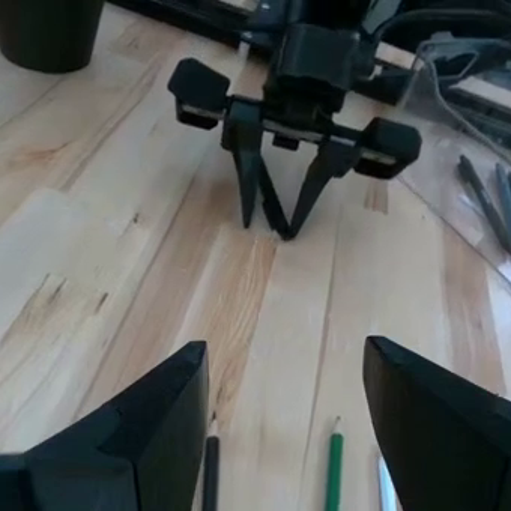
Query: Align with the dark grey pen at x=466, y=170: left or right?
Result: Right, no doubt.
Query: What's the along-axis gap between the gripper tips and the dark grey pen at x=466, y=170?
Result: 34.3 centimetres more.
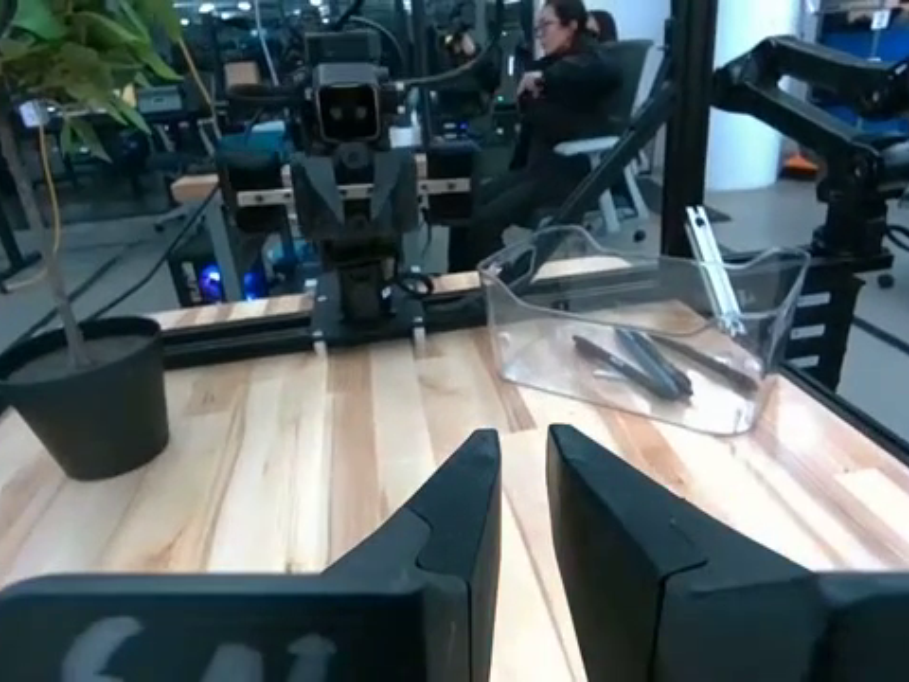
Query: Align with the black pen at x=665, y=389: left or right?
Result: Right, no doubt.
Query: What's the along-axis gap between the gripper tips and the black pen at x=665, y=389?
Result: 34.9 centimetres more.
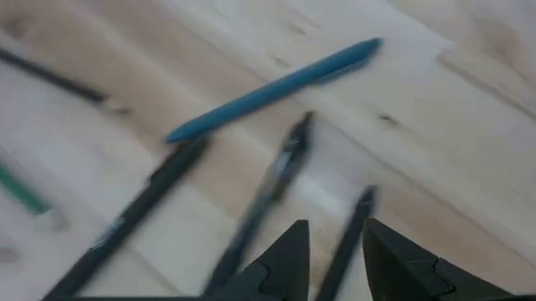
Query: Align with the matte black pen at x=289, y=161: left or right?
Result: Left, no doubt.
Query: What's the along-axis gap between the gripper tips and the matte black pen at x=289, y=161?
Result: 7.0 centimetres more.
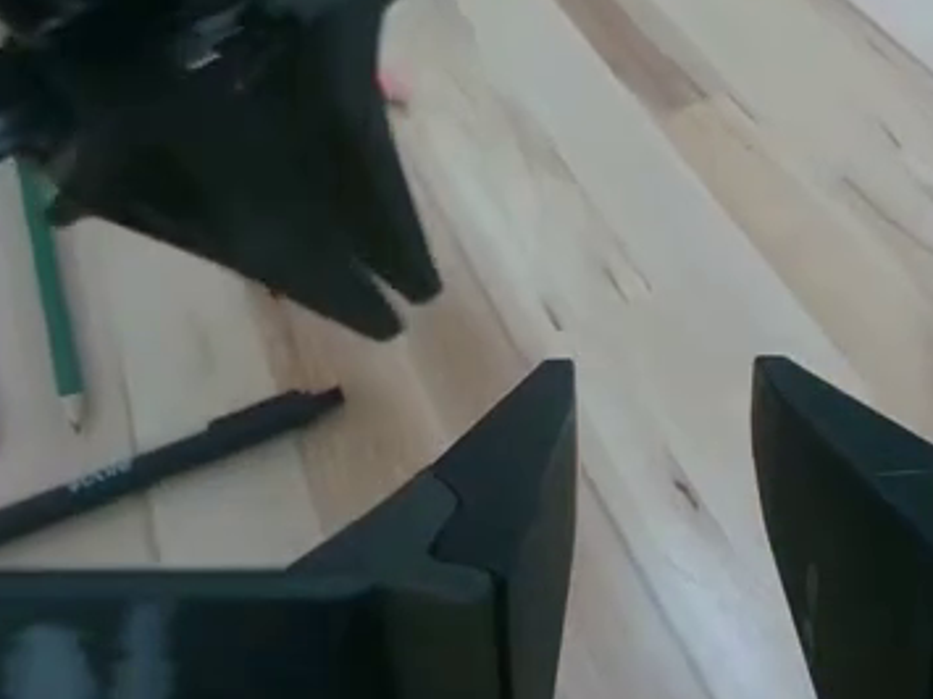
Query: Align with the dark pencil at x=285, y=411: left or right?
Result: Left, no doubt.
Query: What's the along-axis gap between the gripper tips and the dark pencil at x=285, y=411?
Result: 13.6 centimetres more.
